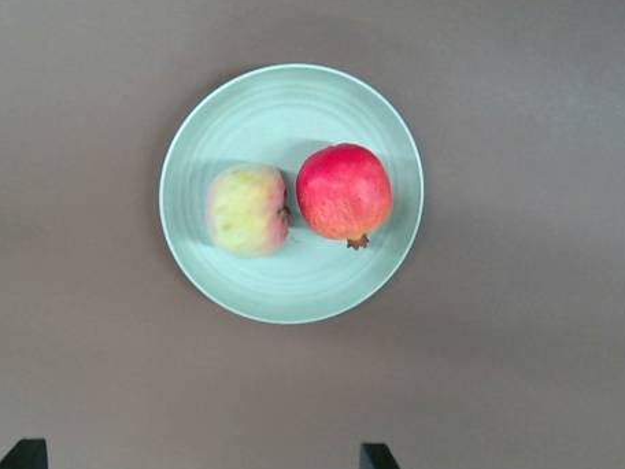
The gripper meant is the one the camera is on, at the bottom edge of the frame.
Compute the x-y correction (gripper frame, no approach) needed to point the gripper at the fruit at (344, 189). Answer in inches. Move the gripper 3.5in to the right and 3.4in up.
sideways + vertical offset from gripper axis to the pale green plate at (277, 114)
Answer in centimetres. Go 4.3cm to the right and 15.0cm up.
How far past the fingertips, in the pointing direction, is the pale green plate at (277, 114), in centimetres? It's 30.6cm.
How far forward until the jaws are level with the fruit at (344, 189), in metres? 0.247m in the pointing direction.
